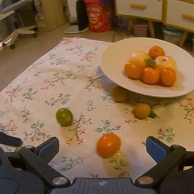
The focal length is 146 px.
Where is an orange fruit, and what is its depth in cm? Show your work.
Pixel: (109, 145)
Edges: (98, 154), (117, 135)
Apparent span = sqrt((117 - 98)^2 + (154 - 135)^2) = 27 px
Real span ≈ 3.7 cm
Depth = focal length * real span / apparent span = 146 * 3.7 / 27 = 20.0 cm
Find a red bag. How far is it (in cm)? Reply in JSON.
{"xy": [97, 15], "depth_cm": 114.2}
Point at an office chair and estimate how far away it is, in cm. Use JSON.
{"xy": [12, 8], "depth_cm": 110.1}
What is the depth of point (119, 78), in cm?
25.7
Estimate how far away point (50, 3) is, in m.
1.34
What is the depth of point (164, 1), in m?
0.74
